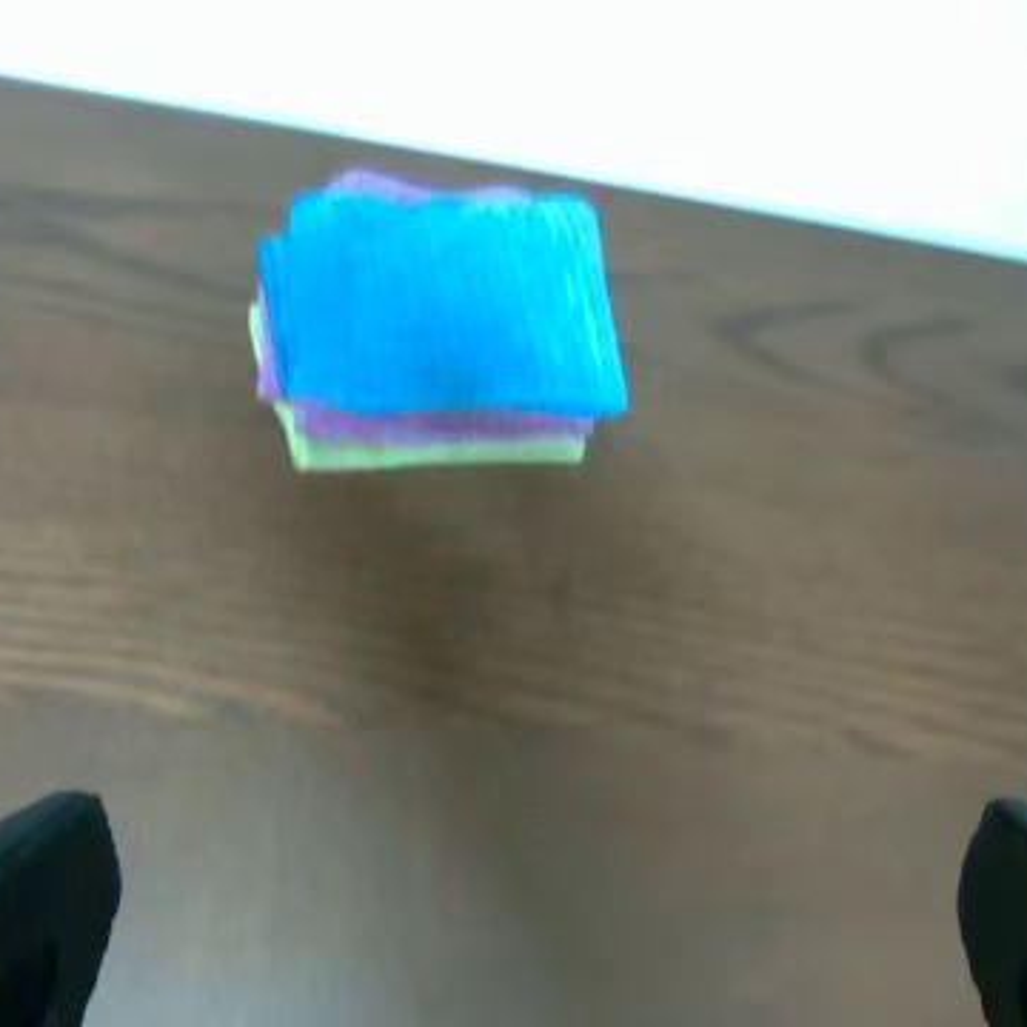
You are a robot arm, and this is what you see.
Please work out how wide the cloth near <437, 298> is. 157 mm
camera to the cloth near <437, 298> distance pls 425 mm
